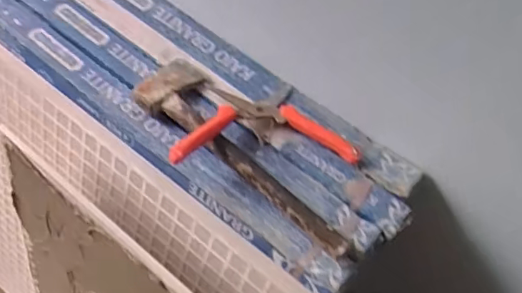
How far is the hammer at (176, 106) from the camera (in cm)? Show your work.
Edges: (137, 83), (351, 251)
Real size across the line of sight ~ 28.1 cm
Size in pixels = sqrt((351 - 137)**2 + (251 - 83)**2) = 272 px
Focal length ~ 520 px
Depth = focal length * real size / size in pixels = 520 * 28.1 / 272 = 53.7 cm
